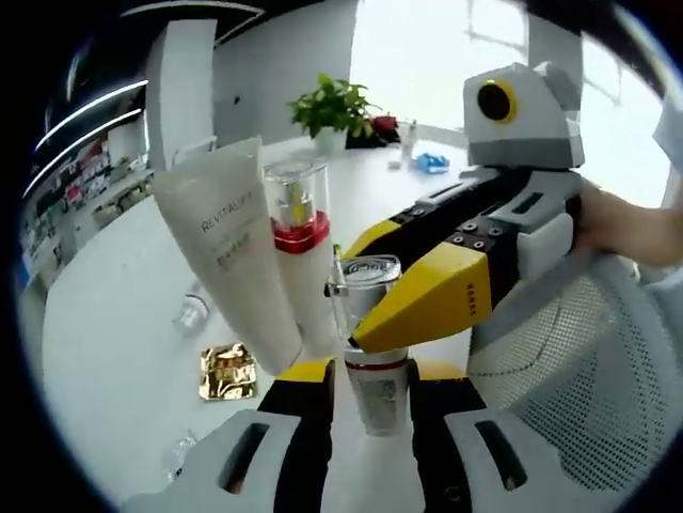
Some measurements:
[request] If I'm looking through this camera, how far away is point (x=414, y=106)? (in centimeters) Roughly is fine.
[reply] ~173 cm
[request] Seen from the camera, which is farther off, point (x=241, y=206) or point (x=228, y=103)?
[reply] Point (x=228, y=103)
[request] Depth to point (x=257, y=280), please. (in centimeters) Roughly is fine.
[reply] ~11 cm
[request] How much is the distance from point (x=271, y=338) to point (x=414, y=106)? (in centimeters) Roughly is fine.
[reply] ~228 cm
[request] Point (x=271, y=338) is how far from the camera? (in centimeters) Roughly is fine.
[reply] ~12 cm
